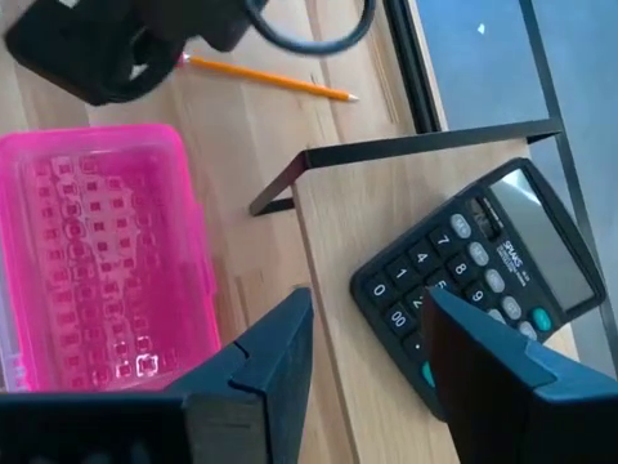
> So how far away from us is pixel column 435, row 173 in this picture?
I'd estimate 286 mm.
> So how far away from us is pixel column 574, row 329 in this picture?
I'd estimate 1529 mm.
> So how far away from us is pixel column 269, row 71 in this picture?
I'd estimate 416 mm.
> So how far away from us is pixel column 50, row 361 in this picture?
I'd estimate 325 mm.
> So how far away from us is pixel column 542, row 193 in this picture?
I'd estimate 261 mm.
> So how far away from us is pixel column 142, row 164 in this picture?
I'd estimate 366 mm.
